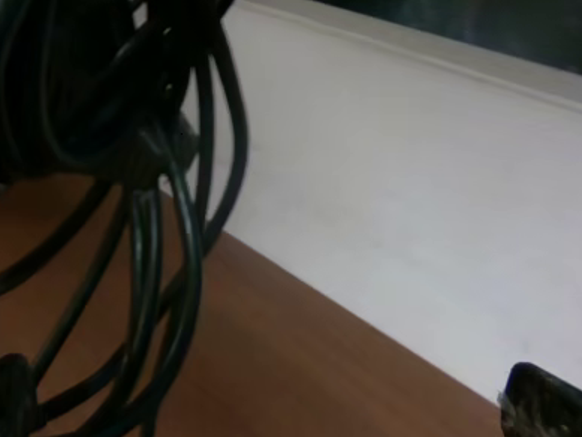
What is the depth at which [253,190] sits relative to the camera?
2.567 ft

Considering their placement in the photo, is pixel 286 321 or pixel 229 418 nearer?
pixel 229 418

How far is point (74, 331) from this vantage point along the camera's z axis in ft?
1.89

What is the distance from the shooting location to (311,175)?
0.70 m

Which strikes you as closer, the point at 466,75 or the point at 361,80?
the point at 466,75

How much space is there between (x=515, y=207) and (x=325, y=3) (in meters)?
0.39

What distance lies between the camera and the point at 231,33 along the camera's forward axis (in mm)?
726

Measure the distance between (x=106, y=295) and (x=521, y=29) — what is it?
1.985 ft

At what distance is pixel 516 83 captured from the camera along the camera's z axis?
1.704 ft

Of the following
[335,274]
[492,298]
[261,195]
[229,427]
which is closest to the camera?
[229,427]

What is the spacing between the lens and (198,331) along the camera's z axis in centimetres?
62.1

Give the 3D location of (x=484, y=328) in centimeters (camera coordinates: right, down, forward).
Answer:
(23.7, 13.5, 60.7)

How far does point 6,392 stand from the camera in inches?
3.26

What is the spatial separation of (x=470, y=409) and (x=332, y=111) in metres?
0.42

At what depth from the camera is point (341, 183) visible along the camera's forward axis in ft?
2.22

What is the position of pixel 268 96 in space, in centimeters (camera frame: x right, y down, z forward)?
(-3.3, -18.0, 71.4)

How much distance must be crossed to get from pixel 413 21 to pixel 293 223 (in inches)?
12.87

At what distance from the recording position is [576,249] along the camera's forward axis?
0.52m

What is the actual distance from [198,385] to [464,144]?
40.9cm

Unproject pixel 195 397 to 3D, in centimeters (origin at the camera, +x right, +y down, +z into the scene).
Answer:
(-10.6, 19.7, 53.3)

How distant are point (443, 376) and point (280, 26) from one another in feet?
1.71

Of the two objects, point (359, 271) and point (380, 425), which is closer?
point (380, 425)

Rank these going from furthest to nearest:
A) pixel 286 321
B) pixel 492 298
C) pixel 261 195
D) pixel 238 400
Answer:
pixel 261 195 > pixel 286 321 > pixel 492 298 > pixel 238 400
